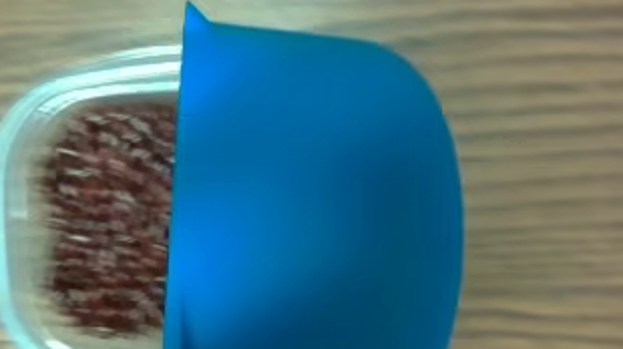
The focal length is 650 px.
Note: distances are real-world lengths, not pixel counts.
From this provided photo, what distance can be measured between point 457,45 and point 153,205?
0.485 ft

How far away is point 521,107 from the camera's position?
30.1cm

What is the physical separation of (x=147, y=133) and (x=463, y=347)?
0.558 feet

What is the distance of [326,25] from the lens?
292 millimetres

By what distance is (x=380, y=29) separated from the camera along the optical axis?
0.964 ft

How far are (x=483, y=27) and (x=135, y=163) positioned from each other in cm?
15.9

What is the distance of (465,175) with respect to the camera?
30.0 cm

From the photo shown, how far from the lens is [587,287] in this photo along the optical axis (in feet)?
1.007

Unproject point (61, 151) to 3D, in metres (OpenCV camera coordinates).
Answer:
(-0.095, -0.009, 0.238)

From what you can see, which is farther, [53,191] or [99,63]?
[99,63]

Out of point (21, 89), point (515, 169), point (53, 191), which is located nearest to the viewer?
point (53, 191)

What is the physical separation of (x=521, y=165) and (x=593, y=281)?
60mm

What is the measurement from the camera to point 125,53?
0.284 metres

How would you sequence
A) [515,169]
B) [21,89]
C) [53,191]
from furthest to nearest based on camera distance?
1. [515,169]
2. [21,89]
3. [53,191]

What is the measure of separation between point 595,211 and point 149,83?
0.199 m

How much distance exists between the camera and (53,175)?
0.780 feet

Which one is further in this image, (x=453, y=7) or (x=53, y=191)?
(x=453, y=7)

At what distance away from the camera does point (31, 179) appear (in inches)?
8.72

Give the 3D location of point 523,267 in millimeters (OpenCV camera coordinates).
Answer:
(90, 41, 304)

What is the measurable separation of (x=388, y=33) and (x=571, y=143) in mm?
90

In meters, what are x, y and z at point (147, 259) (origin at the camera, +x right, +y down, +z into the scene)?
(-0.062, 0.032, 0.238)

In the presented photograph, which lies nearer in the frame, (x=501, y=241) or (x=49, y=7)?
(x=49, y=7)

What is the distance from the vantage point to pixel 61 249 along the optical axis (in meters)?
0.238
